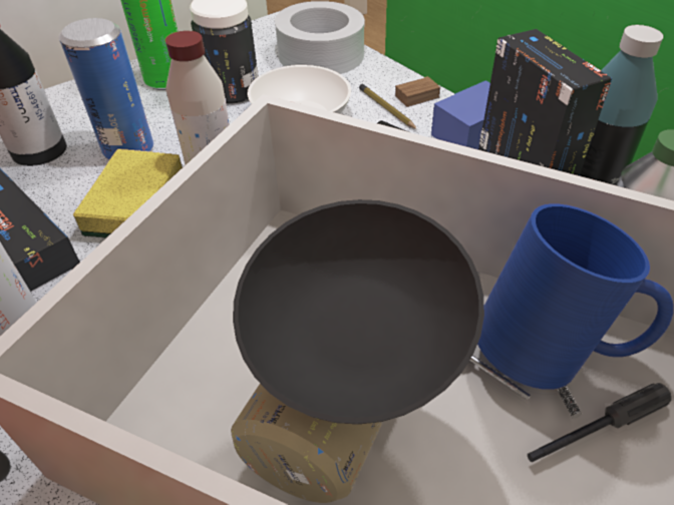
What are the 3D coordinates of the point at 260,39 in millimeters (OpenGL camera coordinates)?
(-105, 295, -830)

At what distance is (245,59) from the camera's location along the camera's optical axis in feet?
2.231

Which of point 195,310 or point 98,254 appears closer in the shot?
point 98,254

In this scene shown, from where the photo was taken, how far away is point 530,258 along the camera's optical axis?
0.369 metres

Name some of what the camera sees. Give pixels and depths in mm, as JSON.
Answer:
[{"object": "can", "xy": [106, 85], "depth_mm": 571}, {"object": "screwdriver", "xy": [613, 417], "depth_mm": 396}, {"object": "pencil", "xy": [387, 106], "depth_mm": 694}]

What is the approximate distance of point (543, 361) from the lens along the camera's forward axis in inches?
15.22

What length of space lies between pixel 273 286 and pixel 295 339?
36 millimetres

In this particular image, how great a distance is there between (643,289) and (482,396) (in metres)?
0.135

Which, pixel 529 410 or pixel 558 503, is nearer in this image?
pixel 558 503

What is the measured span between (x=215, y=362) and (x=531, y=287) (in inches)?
9.43

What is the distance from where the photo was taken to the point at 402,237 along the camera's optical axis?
37.8 centimetres

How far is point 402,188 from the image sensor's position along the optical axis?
1.601ft

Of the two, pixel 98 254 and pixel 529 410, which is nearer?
pixel 98 254

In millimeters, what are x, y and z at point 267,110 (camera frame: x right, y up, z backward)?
(-57, 118, -496)

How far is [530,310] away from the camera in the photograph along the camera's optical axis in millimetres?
375

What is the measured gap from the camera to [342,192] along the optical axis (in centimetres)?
52.3

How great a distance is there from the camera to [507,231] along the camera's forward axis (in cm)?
46.8

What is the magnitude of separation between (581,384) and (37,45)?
2.550 feet
